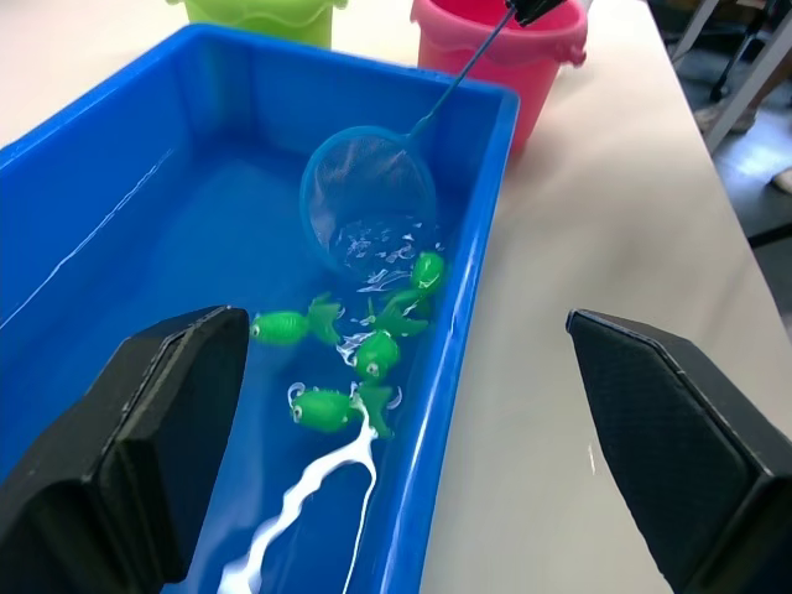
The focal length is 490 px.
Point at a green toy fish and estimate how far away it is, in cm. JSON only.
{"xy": [378, 355], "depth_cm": 18.8}
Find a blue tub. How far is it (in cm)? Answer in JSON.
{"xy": [150, 198], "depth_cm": 25.0}
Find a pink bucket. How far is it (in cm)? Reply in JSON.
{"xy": [524, 58], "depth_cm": 26.5}
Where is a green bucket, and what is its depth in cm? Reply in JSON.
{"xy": [303, 21], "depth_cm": 28.1}
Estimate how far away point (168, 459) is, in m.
0.06
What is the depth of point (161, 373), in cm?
6.3
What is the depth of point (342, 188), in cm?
23.1
